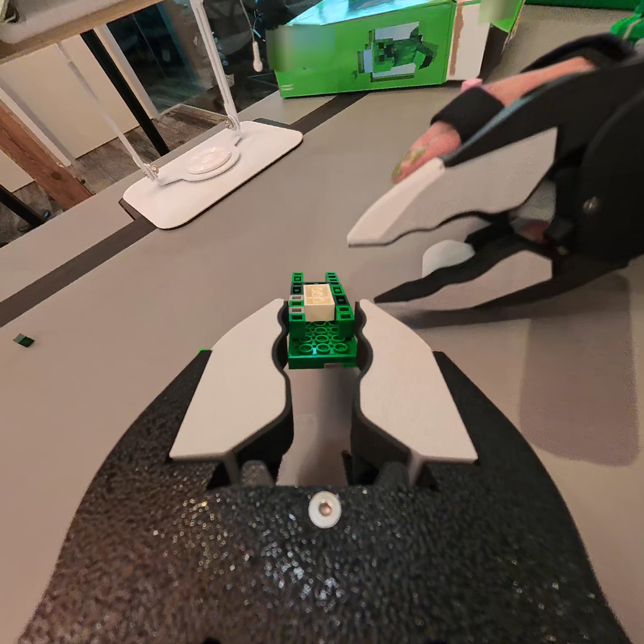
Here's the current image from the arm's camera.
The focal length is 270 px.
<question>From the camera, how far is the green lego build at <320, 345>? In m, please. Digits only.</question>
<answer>0.128</answer>
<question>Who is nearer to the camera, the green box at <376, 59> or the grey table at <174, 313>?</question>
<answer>grey table</answer>
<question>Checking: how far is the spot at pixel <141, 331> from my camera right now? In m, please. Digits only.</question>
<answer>0.226</answer>
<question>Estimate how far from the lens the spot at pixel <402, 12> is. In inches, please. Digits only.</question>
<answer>12.7</answer>
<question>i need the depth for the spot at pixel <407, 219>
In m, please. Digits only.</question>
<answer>0.129</answer>
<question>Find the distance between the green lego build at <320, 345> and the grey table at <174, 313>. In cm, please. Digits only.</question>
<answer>16.2</answer>
